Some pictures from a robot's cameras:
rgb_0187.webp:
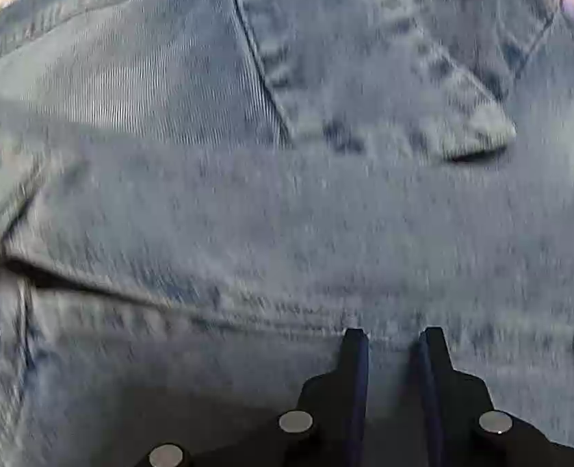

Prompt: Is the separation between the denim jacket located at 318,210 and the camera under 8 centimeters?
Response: No

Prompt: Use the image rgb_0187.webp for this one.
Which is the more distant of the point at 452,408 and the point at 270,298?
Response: The point at 270,298

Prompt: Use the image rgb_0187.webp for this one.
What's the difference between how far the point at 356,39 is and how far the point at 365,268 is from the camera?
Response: 3 centimeters

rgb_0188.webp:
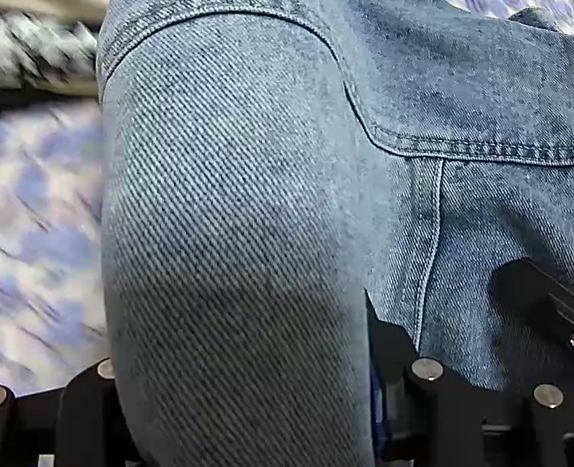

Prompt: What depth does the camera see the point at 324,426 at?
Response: 7 centimeters

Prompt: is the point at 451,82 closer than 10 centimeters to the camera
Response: No

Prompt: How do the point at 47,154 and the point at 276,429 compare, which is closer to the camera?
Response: The point at 276,429

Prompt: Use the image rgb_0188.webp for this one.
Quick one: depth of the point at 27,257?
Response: 36 centimeters

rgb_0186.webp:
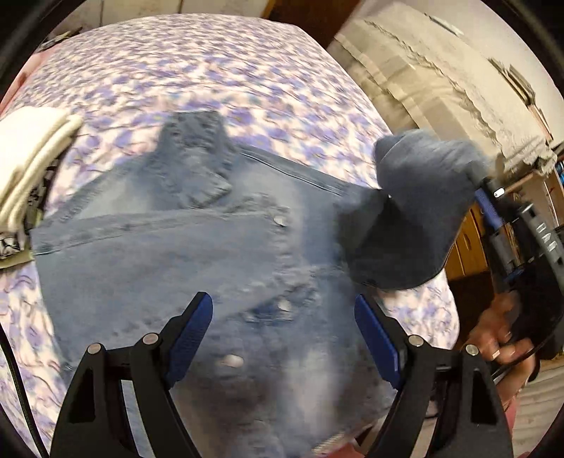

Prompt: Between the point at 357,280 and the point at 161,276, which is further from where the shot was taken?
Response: The point at 357,280

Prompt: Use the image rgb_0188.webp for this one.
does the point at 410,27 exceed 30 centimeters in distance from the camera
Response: No

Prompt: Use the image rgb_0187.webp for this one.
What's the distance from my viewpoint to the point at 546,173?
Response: 13 centimeters

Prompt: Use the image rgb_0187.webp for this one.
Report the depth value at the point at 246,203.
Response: 13 centimeters

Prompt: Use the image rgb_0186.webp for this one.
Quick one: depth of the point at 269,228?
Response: 33 centimeters

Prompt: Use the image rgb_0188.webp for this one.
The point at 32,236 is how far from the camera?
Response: 37 centimeters

